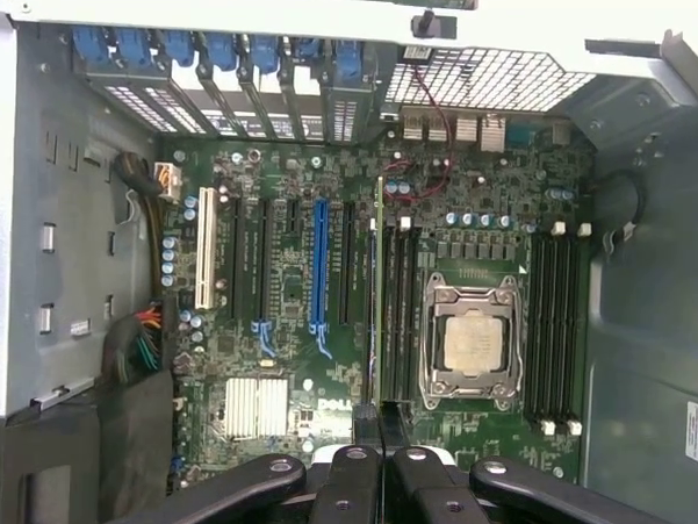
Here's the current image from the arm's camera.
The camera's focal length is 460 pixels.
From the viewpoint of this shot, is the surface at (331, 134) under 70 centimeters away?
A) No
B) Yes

B)

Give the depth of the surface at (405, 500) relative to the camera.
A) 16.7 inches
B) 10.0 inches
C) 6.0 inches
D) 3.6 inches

D)

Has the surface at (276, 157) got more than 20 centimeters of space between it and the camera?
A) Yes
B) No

A)

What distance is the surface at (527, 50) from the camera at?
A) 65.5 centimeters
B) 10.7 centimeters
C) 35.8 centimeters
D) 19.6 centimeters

D)

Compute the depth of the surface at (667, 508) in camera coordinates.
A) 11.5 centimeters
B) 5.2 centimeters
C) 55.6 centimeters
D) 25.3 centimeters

D)

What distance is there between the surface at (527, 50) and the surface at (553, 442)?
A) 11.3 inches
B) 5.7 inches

A)

